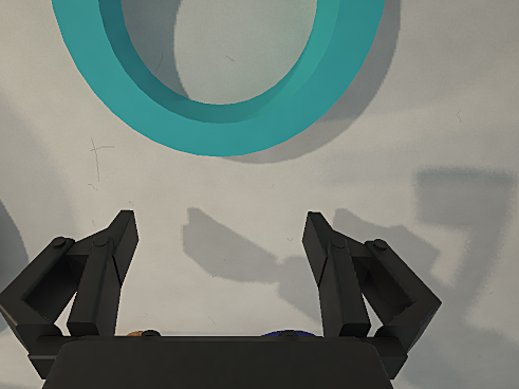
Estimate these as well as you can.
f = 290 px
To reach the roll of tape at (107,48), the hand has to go left.
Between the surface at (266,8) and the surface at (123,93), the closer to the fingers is the surface at (123,93).
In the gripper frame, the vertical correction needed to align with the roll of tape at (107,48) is 7.2 centimetres up.
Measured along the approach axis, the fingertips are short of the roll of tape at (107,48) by 0.7 centimetres.
